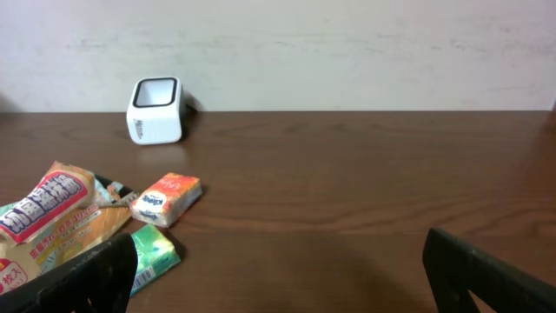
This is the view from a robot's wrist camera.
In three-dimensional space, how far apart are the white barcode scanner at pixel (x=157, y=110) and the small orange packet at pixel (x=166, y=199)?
about 20.8 cm

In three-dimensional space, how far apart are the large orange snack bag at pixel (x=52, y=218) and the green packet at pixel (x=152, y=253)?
about 9.6 cm

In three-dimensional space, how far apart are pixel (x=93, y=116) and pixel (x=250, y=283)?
about 55.2 cm

